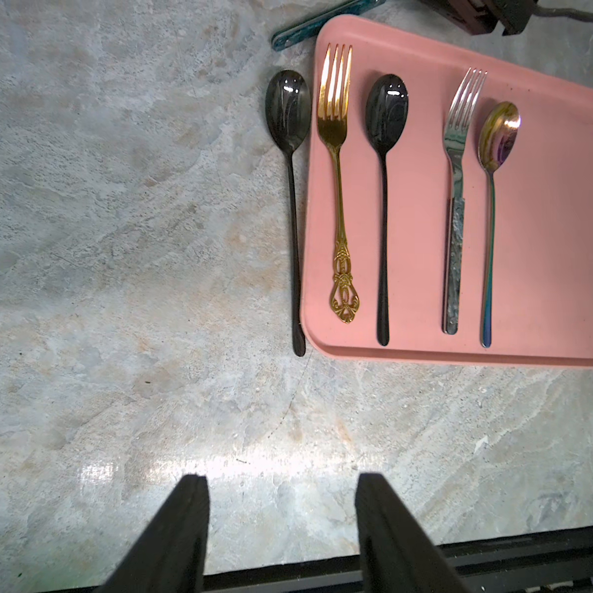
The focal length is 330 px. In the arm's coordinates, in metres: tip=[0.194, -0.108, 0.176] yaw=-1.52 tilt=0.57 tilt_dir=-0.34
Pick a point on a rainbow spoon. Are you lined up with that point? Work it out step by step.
Rainbow spoon: pixel (499, 134)
Spot straight below the gripper: (231, 379)
Gap right in the image ≈ 0.246 m
Gap up in the image ≈ 0.205 m
Image right, in the arm's axes = (cos(yaw), sin(yaw)) = (cos(-1.52), sin(-1.52)) = (0.051, -0.999)
Image up, in the arm's axes = (-sin(yaw), cos(yaw)) = (0.999, 0.051)
Move = gap right × image right + gap up × image up = 0.246 × (0.051, -0.999) + 0.205 × (0.999, 0.051) = (0.217, -0.235) m
Goal = tip + move = (0.194, -0.108) + (0.217, -0.235) = (0.411, -0.343) m
Length of the move = √(0.217² + (-0.235)²) = 0.320 m
Lined up (within 0.02 m)? 0.320 ≥ 0.02, so no
